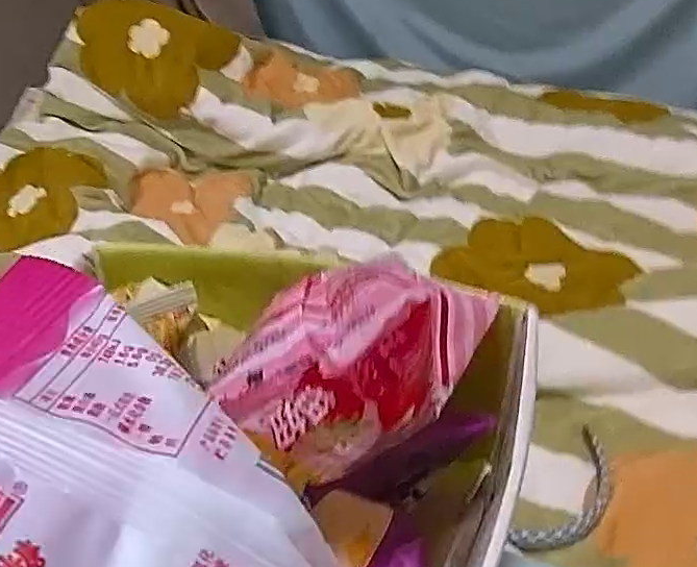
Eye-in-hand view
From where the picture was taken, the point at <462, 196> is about 0.91 m away.
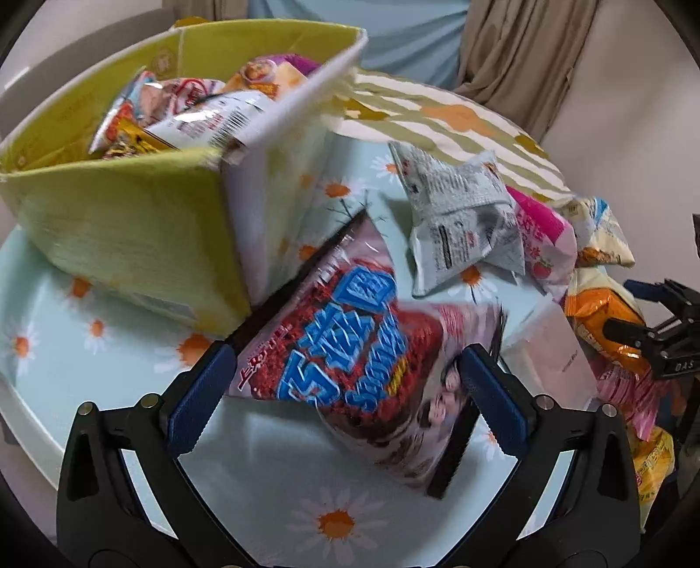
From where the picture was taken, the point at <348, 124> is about 0.59 m away.
